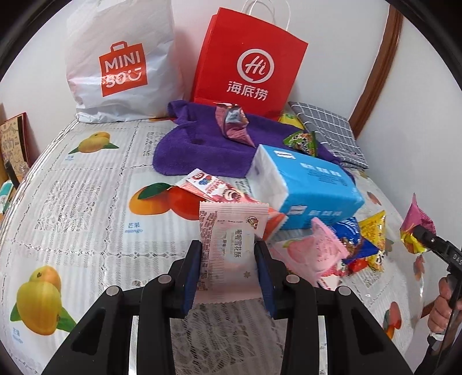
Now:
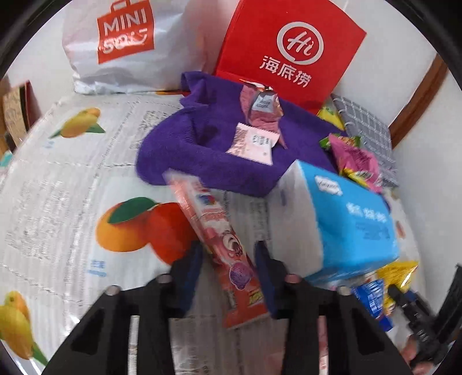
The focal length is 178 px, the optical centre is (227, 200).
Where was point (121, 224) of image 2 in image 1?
[149, 198]
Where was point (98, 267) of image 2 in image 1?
[134, 227]
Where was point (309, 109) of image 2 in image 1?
[271, 117]
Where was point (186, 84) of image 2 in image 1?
[172, 111]
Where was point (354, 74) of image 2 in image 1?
[306, 81]
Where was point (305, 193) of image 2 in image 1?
[268, 159]
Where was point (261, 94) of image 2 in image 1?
[230, 110]
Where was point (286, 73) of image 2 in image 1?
[247, 92]
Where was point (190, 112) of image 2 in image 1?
[185, 127]
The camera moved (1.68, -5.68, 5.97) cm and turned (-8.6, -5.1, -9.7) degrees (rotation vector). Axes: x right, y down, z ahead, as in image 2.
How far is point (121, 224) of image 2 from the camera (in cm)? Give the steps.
Same point in image 1: (149, 198)
Lens distortion: too large to triangulate
Estimated depth ≈ 11.4 cm
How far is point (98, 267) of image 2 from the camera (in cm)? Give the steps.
Same point in image 1: (134, 227)
Lens distortion: too large to triangulate
Estimated depth ≈ 9.1 cm
